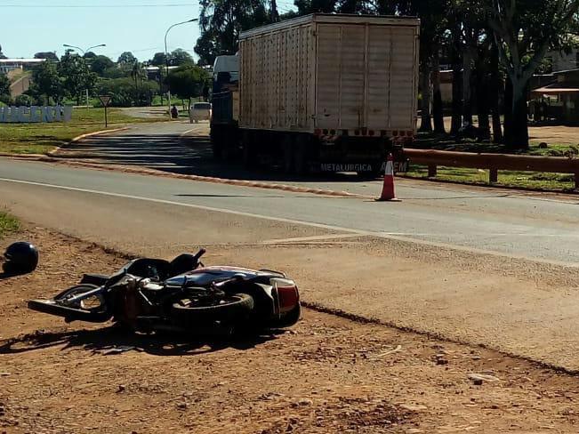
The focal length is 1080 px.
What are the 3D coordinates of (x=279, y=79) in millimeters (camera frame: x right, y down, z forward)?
(-253, -3616, 28576)

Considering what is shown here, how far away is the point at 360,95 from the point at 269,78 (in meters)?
4.05

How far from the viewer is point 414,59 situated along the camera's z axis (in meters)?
26.1

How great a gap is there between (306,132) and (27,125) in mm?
46540

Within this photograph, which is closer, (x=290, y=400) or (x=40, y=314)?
(x=290, y=400)

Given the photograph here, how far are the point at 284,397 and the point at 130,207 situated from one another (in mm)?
11130

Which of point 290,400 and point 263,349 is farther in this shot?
point 263,349

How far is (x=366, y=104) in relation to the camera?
26.2 meters

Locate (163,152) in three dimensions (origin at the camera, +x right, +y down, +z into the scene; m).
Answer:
(-4.88, -2.50, 42.25)

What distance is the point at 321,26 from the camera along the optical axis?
84.3ft

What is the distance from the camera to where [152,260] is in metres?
8.25

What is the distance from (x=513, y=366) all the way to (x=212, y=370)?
5.94ft

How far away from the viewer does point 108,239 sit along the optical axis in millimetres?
12890

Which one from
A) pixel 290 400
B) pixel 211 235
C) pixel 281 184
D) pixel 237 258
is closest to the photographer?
pixel 290 400

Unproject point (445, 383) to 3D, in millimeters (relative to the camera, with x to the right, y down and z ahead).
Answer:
(864, 926, 5985)

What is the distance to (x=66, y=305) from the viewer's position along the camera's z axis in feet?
26.3

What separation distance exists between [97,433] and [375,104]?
838 inches

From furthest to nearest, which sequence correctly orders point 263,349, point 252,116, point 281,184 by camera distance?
point 252,116, point 281,184, point 263,349

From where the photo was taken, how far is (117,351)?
731 centimetres

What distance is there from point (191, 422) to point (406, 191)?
51.1 feet

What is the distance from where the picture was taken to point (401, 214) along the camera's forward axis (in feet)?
49.6

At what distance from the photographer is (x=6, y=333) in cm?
827

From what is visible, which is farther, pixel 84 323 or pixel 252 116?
pixel 252 116
